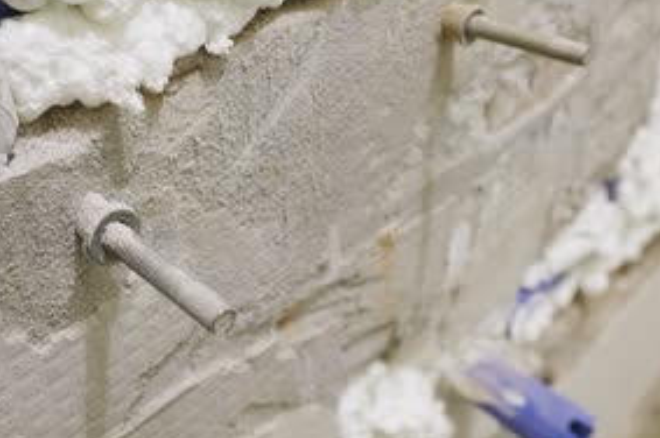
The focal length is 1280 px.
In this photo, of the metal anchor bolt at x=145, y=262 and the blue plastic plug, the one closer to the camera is the metal anchor bolt.
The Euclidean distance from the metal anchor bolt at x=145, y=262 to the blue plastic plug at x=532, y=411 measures 395 millimeters.
